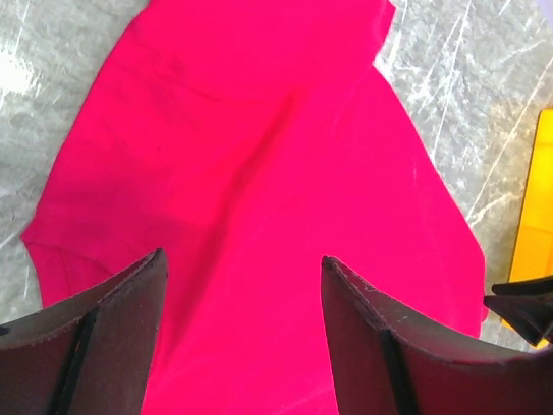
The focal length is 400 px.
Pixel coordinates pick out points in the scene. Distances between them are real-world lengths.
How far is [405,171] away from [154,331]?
1.133 ft

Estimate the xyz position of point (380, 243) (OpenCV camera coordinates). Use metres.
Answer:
(0.109, 0.038, 0.423)

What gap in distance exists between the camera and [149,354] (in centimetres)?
12.5

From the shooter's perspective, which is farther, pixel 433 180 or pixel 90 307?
pixel 433 180

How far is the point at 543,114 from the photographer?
1.927ft

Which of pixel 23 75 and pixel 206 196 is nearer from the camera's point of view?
pixel 23 75

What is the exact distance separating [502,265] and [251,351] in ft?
1.529

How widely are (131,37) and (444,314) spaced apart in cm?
49.1

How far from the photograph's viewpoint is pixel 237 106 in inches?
11.48

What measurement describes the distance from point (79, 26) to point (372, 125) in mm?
249

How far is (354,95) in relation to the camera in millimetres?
348

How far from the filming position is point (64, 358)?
0.071m

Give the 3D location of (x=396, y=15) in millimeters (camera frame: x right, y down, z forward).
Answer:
(112, -180, 379)

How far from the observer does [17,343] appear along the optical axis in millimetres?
63

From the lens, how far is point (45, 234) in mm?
235

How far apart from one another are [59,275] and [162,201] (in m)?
0.080

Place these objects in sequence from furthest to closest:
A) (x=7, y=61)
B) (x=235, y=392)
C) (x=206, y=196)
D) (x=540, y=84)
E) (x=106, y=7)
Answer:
1. (x=540, y=84)
2. (x=235, y=392)
3. (x=206, y=196)
4. (x=106, y=7)
5. (x=7, y=61)

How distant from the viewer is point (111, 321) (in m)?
0.093

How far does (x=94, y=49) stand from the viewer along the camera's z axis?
23.4 cm

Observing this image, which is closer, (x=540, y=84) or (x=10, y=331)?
(x=10, y=331)

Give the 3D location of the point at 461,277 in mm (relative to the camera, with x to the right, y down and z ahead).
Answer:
(248, 94, 539)

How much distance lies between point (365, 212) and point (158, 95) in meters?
0.228

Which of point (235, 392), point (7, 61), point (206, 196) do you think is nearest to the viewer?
point (7, 61)
